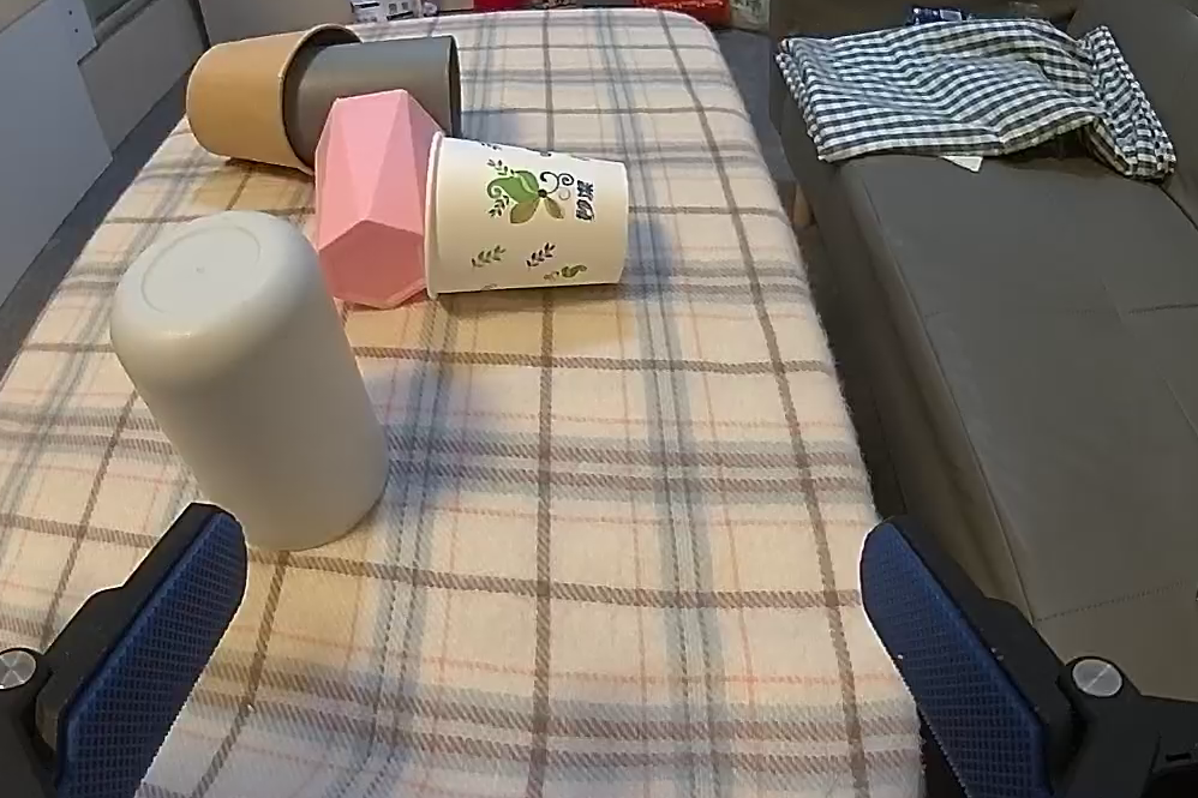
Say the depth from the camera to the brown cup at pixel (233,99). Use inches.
Somewhere near 14.7 inches.
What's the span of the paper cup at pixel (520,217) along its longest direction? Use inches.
I'd put the paper cup at pixel (520,217) at 3.1 inches.
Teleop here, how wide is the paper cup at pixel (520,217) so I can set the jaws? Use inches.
Something like 2.2 inches.
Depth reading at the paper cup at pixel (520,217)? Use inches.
I'd say 11.4 inches.
